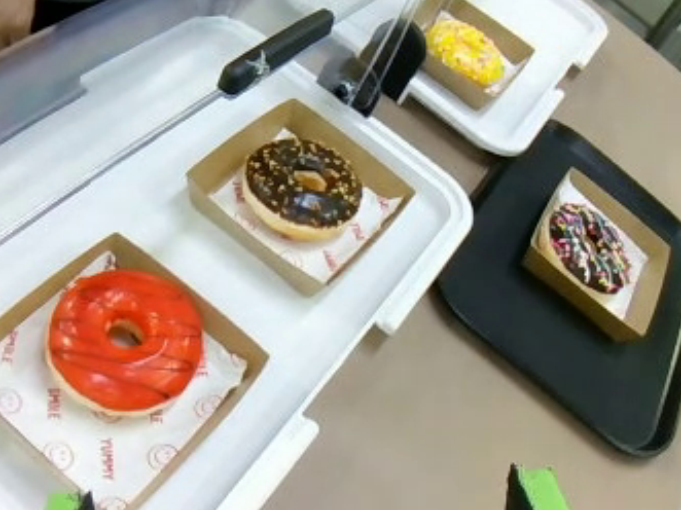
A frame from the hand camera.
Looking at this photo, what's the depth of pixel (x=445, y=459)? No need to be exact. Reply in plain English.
Roughly 51 cm from the viewpoint.
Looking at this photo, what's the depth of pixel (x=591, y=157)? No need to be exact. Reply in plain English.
Roughly 80 cm from the viewpoint.
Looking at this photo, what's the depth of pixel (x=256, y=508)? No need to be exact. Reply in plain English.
Roughly 40 cm from the viewpoint.
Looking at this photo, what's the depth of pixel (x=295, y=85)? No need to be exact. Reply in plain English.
Roughly 65 cm from the viewpoint.
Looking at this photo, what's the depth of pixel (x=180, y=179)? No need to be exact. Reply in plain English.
Roughly 54 cm from the viewpoint.
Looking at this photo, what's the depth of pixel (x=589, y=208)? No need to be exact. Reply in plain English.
Roughly 70 cm from the viewpoint.
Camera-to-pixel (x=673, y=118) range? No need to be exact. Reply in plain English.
It's about 97 cm away.
